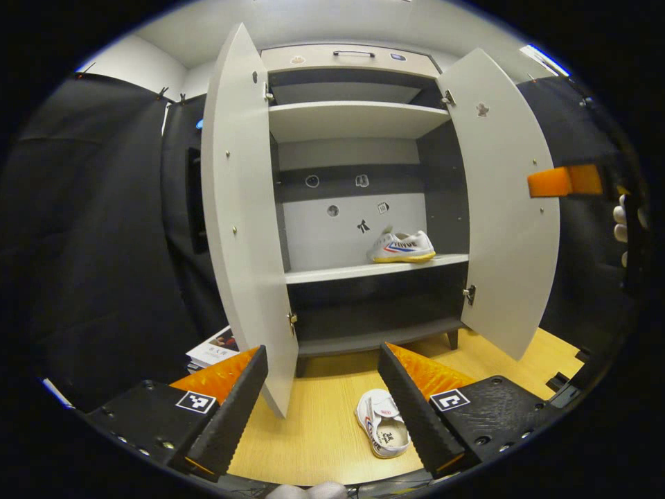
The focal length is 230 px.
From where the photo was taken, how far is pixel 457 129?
1.295 ft

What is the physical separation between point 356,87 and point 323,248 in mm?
572

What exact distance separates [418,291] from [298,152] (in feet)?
2.090

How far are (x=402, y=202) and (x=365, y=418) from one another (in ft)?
2.179

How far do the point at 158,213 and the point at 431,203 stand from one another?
1.003 m

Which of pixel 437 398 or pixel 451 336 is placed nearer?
pixel 437 398

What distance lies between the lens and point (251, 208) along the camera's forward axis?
26.3cm

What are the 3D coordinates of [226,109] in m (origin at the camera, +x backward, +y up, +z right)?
(-0.173, 0.173, -0.112)

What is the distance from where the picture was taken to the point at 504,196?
31.1 centimetres

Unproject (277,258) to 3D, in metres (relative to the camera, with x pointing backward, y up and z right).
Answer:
(-0.392, -0.019, -0.100)

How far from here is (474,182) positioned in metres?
0.394

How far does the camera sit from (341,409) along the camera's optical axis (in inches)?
14.45

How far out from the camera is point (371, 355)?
21.92 inches

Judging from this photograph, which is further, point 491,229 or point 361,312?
point 361,312

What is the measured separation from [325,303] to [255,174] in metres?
0.515

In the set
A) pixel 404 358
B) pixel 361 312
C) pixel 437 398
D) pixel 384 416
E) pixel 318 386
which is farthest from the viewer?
pixel 361 312

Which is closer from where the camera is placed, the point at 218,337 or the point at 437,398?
the point at 437,398

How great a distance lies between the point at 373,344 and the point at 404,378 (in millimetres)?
399

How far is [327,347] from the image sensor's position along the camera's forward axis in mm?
458

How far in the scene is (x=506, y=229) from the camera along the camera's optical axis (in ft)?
1.055

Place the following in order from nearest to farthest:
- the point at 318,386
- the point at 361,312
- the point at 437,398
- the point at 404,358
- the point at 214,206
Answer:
1. the point at 437,398
2. the point at 404,358
3. the point at 214,206
4. the point at 318,386
5. the point at 361,312

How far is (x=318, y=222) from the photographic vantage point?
65.0cm

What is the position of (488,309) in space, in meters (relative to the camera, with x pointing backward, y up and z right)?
(-0.375, -0.144, 0.338)
